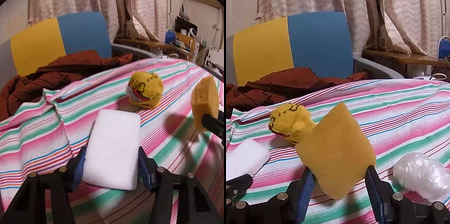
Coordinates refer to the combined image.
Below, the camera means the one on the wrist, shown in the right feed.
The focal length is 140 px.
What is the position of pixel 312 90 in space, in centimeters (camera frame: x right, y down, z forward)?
(-7.3, -6.2, 40.1)

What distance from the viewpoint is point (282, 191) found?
0.140 metres

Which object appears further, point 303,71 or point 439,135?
point 303,71

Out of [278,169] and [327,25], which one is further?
[327,25]

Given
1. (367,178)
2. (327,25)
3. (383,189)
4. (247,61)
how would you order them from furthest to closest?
(327,25) → (247,61) → (367,178) → (383,189)

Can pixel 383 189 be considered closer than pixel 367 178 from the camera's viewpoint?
Yes

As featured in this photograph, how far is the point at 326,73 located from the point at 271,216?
2.803 feet

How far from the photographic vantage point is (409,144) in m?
0.191

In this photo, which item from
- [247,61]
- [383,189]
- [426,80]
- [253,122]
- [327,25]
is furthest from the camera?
[327,25]

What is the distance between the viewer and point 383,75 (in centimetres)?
59.8

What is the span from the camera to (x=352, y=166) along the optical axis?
0.358ft

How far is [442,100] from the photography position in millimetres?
312

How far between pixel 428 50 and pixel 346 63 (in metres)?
0.907

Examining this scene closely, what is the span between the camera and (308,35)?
76.9 centimetres

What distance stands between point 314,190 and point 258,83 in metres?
0.426

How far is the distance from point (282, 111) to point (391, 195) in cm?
16.3

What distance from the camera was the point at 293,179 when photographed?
156 mm

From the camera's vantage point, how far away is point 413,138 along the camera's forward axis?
7.96 inches

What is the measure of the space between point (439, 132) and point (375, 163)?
0.177m

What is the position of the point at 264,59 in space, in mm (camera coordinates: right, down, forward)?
(-431, -326, 733)

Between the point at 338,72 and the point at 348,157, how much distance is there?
31.99 inches

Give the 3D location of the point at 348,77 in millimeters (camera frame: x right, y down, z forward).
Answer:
(40, -131, 532)

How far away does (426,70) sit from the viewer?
883 millimetres
